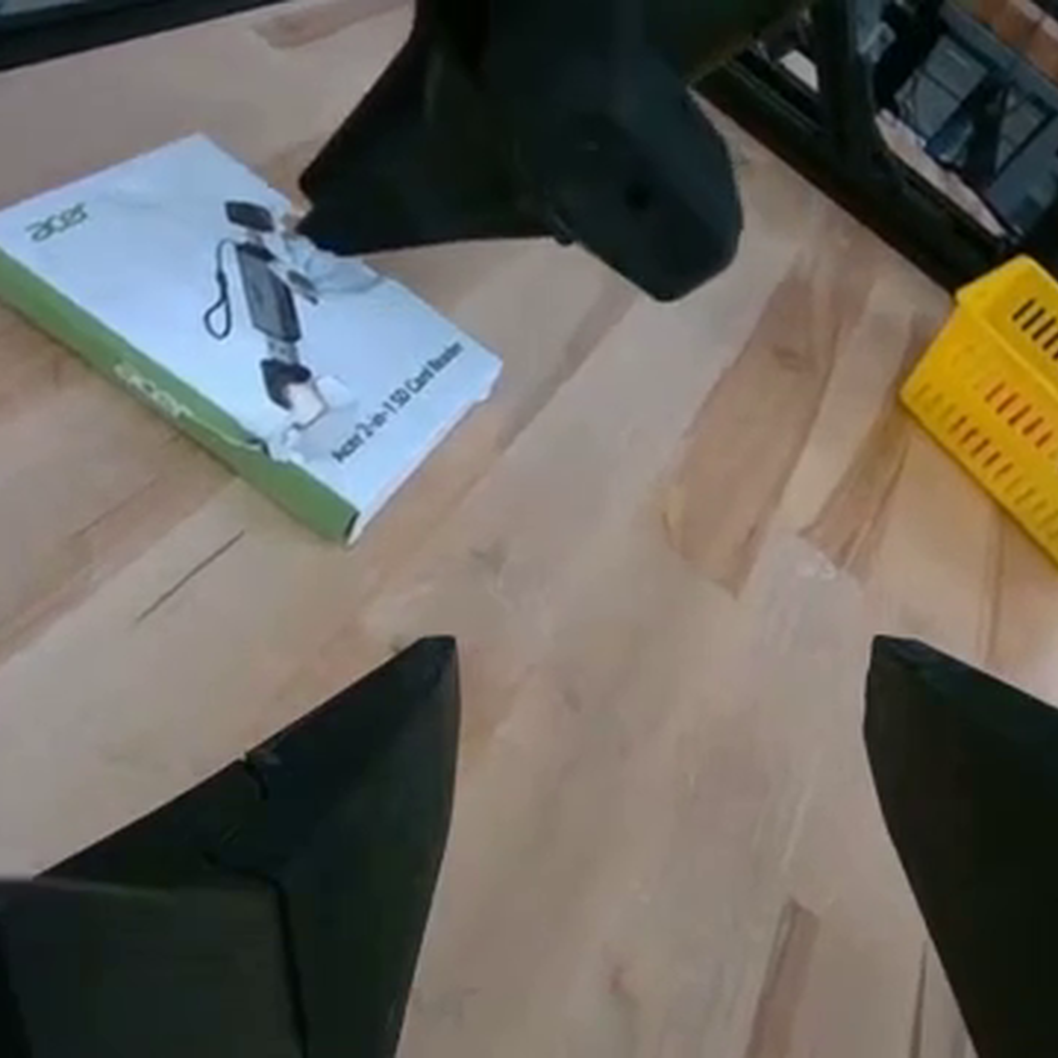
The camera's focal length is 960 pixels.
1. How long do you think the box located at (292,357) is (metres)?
0.114 meters.
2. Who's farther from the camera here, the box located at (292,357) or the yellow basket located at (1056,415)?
It's the yellow basket.
